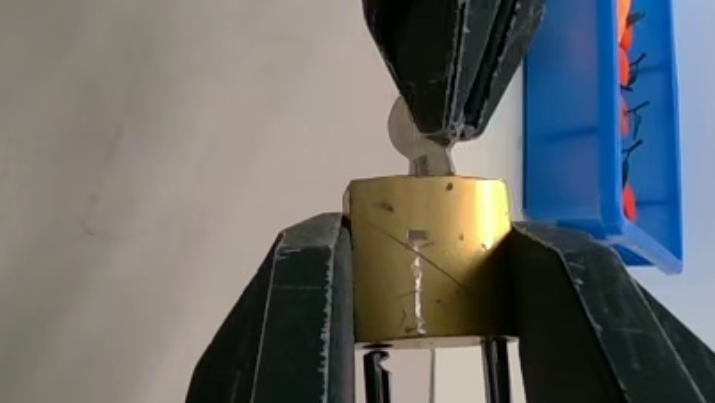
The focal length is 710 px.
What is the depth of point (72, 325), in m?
0.162
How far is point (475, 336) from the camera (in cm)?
9.7
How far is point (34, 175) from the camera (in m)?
0.157
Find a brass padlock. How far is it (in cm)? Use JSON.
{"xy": [428, 252], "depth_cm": 9.8}
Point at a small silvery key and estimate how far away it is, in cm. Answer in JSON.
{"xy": [418, 136], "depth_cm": 10.9}
